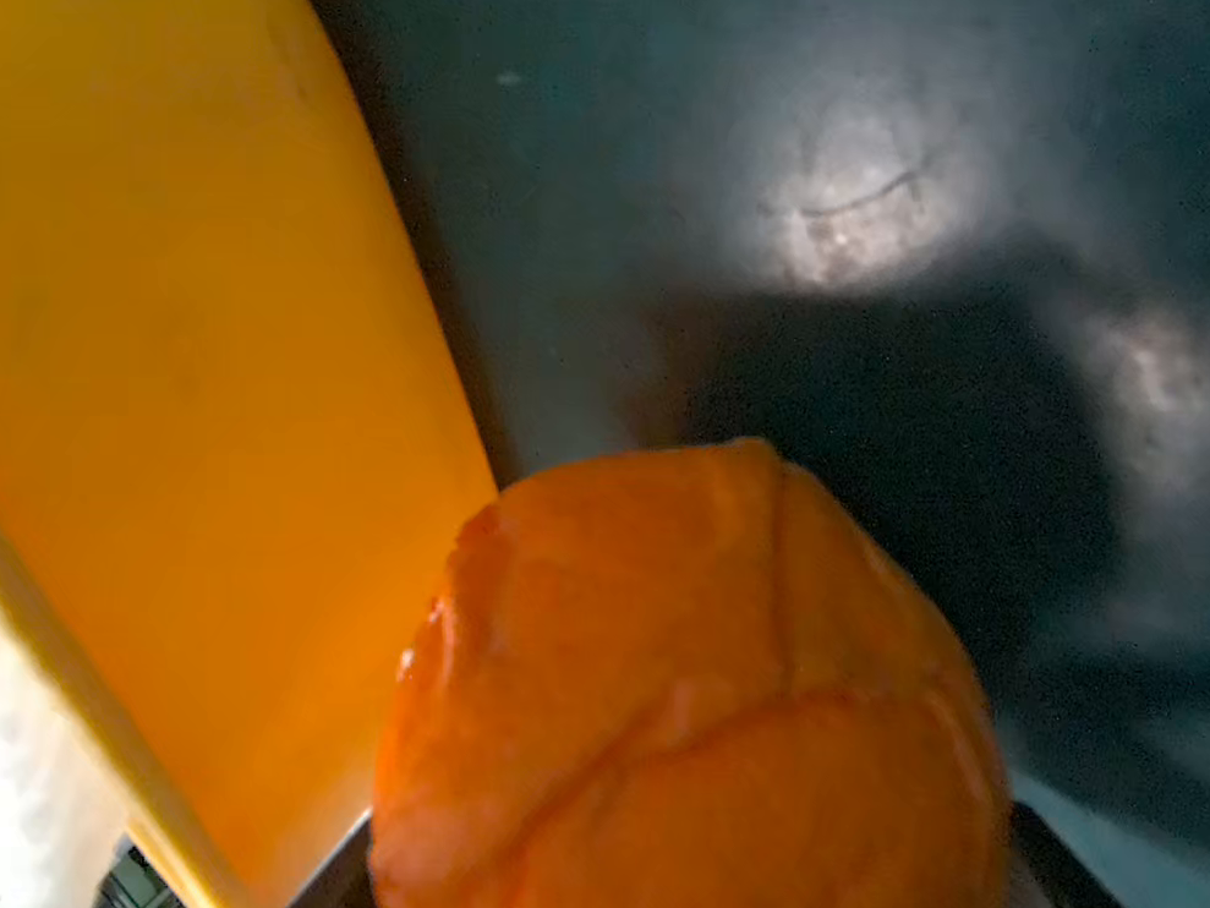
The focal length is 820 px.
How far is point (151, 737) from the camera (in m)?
0.09
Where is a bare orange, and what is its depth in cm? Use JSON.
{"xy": [684, 819], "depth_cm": 7.1}
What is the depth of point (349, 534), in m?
0.11
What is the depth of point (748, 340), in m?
0.10
